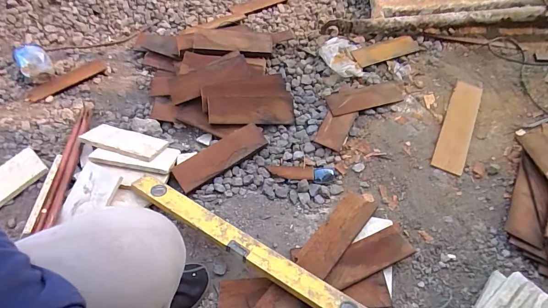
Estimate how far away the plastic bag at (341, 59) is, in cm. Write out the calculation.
Edges: (319, 48), (363, 74)
Physical span: about 16.7 cm
Span in the image = sqrt((363 - 319)^2 + (74 - 48)^2) = 51 px
Focal length: about 320 px
Depth = focal length * physical span / span in the image = 320 * 16.7 / 51 = 104.8 cm
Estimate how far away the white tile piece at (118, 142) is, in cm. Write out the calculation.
Edges: (87, 131), (161, 151)
Physical span: about 20.5 cm
Span in the image = sqrt((161 - 87)^2 + (151 - 131)^2) = 77 px
Depth = focal length * physical span / span in the image = 320 * 20.5 / 77 = 85.2 cm
